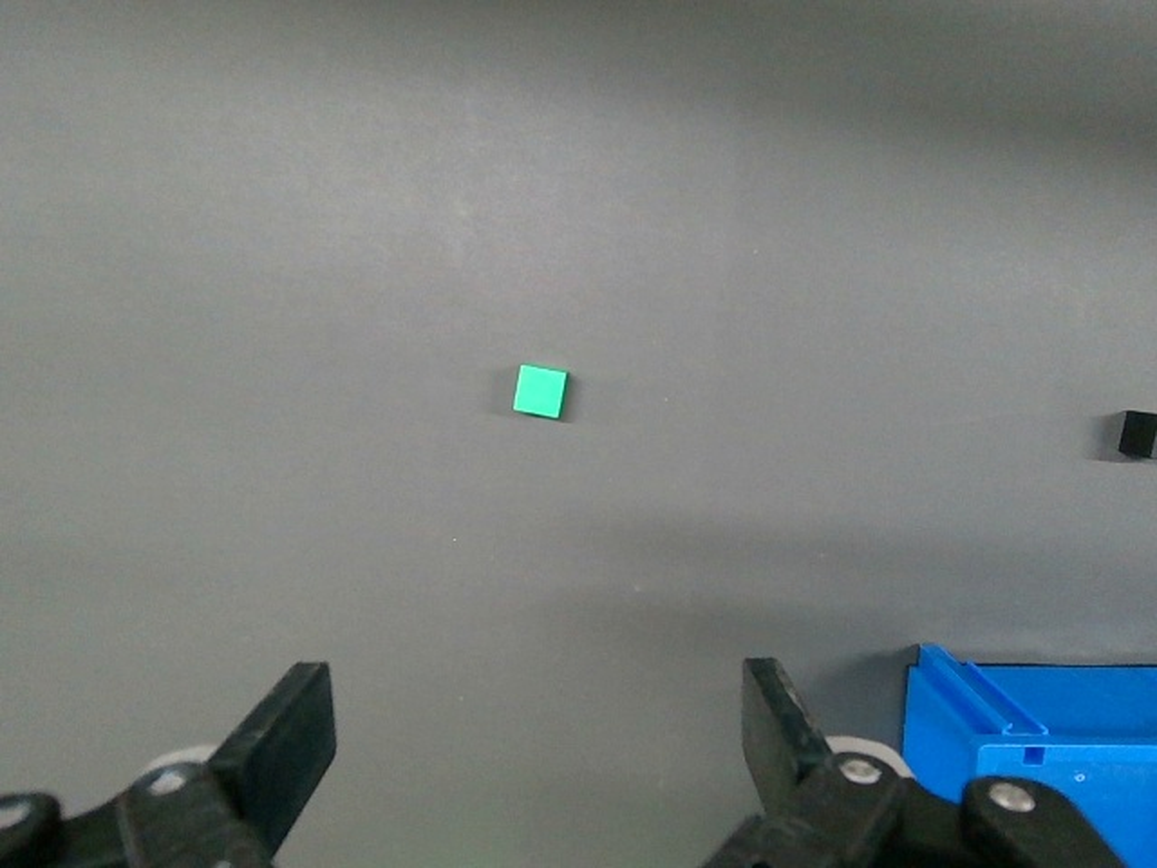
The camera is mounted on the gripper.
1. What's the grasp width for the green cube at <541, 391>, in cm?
4.1 centimeters.
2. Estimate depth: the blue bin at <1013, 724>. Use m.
0.465 meters.
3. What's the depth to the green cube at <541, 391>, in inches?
21.6 inches.
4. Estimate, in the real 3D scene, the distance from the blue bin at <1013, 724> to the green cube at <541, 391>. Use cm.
40.2 centimeters.
